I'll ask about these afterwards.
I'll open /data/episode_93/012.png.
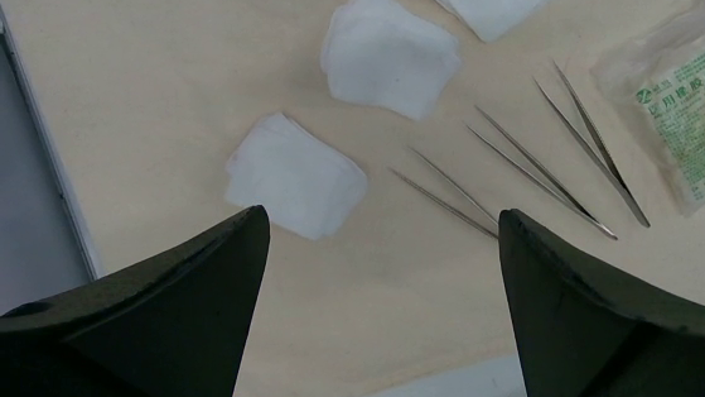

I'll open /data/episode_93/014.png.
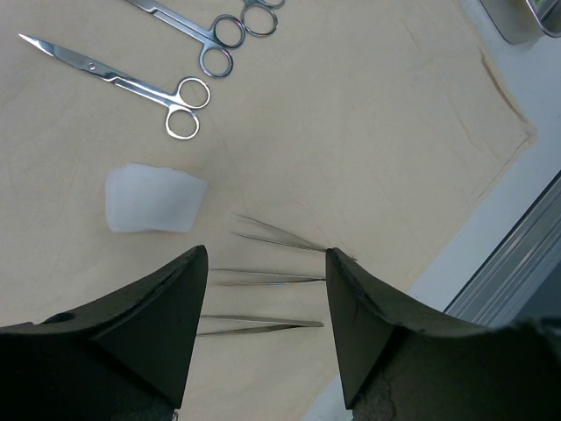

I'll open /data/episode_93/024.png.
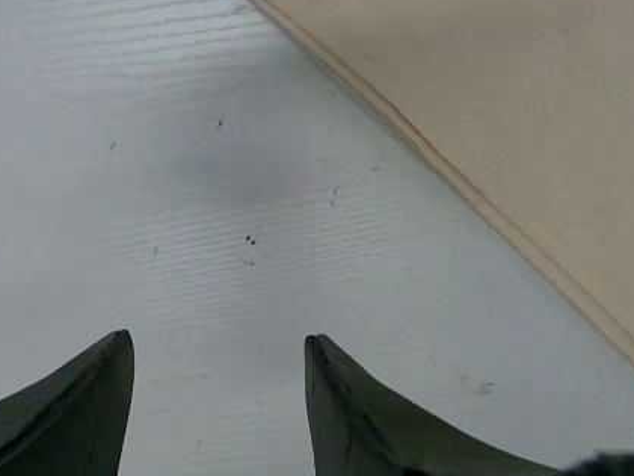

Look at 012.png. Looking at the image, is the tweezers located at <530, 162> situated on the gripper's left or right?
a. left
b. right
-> b
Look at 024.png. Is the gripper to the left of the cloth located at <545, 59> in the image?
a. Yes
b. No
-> a
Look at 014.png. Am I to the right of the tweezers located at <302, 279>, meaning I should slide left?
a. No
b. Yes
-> a
